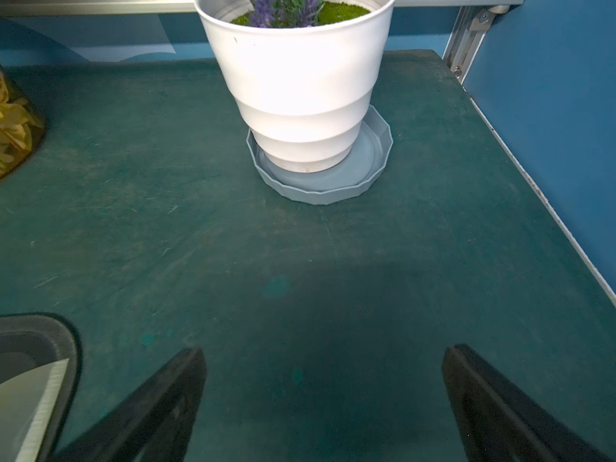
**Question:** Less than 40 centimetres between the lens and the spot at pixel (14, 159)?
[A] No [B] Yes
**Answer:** [B]

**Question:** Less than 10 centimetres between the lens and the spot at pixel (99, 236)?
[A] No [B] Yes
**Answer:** [A]

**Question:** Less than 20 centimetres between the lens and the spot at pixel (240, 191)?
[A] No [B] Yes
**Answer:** [A]

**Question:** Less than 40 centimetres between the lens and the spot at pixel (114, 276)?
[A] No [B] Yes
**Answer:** [B]

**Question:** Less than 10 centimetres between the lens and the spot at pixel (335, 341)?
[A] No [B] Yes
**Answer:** [A]

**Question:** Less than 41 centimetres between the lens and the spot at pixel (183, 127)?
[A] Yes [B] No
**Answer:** [A]

